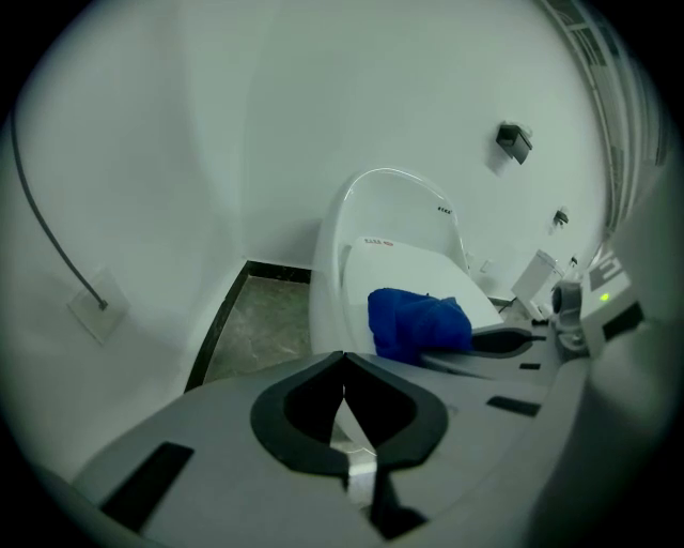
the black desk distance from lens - not in this picture
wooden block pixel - not found
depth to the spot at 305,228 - 68 centimeters
